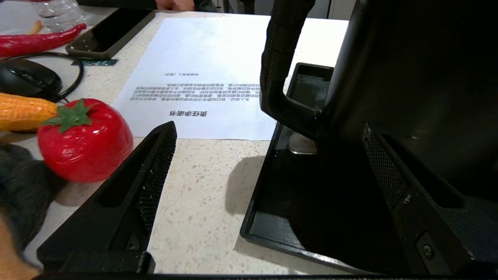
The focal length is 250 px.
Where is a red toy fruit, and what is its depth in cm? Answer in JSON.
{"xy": [85, 138], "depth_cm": 20.9}
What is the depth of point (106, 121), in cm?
22.0
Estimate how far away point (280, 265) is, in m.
0.20
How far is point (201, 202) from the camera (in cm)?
23.9
